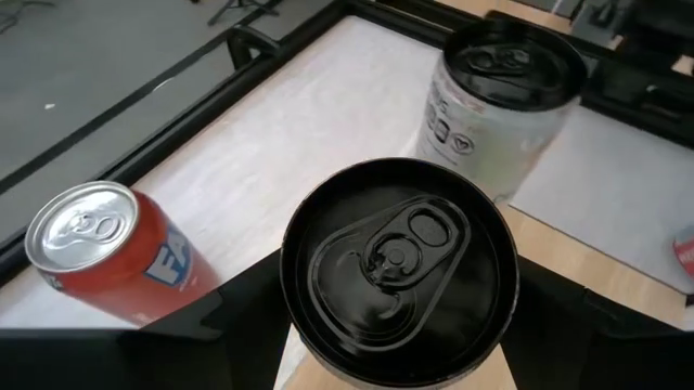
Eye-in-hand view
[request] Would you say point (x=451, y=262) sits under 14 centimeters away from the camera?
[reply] Yes
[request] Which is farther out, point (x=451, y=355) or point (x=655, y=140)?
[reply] Point (x=655, y=140)
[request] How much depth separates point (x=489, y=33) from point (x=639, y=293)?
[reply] 10.0 centimeters
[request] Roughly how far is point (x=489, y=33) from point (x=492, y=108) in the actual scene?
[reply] 4.2 centimeters
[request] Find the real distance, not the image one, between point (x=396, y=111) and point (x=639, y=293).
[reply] 27.7 centimeters
